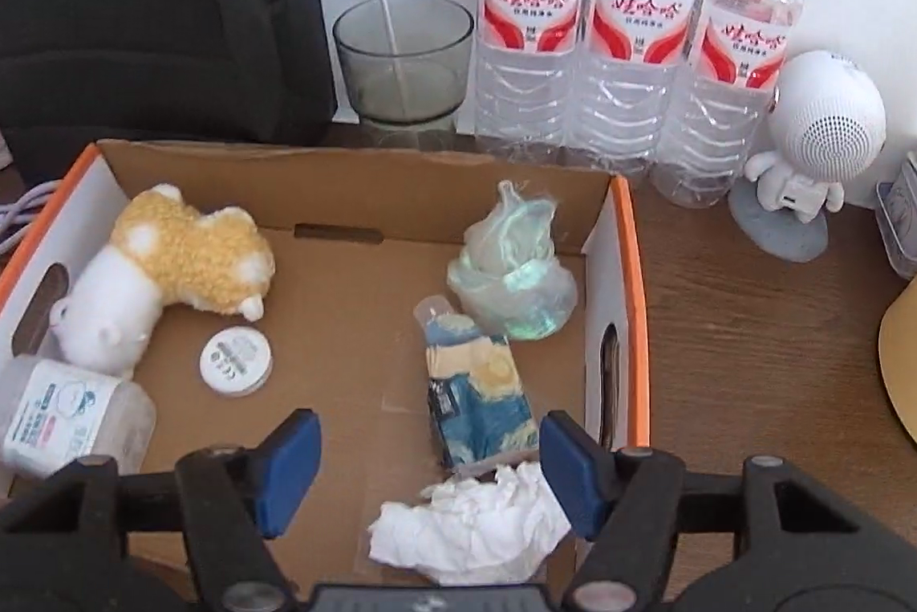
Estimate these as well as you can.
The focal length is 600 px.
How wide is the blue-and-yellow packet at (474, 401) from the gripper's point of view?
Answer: 4.6 cm, roughly.
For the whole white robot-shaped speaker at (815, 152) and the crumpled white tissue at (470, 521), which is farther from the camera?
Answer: Looks like the whole white robot-shaped speaker.
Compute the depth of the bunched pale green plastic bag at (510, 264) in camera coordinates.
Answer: Maybe 28.8 cm.
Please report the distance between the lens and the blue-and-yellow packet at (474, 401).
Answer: The blue-and-yellow packet at (474, 401) sits about 27.2 cm away.
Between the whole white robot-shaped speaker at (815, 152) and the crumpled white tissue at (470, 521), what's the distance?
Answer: My estimate is 28.6 cm.
